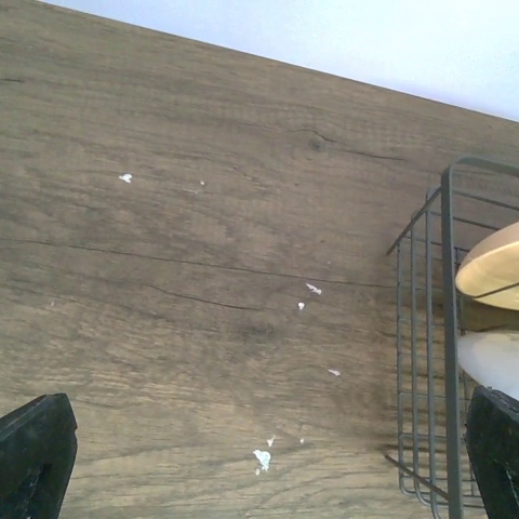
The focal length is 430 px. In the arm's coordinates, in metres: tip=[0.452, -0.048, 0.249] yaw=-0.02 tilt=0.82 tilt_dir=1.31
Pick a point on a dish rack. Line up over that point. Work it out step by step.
Dish rack: at (448, 316)
Where the gripper would land: (192, 418)
Error right in the picture ≈ 0.146 m
Error up in the picture ≈ 0.059 m
Picture right, in the arm's axes = (cos(yaw), sin(yaw)) = (cos(-0.02), sin(-0.02)) = (1.000, -0.020)
Picture up, in the arm's axes = (-sin(yaw), cos(yaw)) = (0.020, 1.000)
Move = error right · picture right + error up · picture up = 0.146 · (1.000, -0.020) + 0.059 · (0.020, 1.000) = (0.147, 0.056) m
Goal = tip + move = (0.452, -0.048) + (0.147, 0.056) = (0.599, 0.008) m
Length of the move = √(0.147² + 0.056²) = 0.157 m
Lined up before the move (within 0.02 m)? 0.157 ≥ 0.02, so no
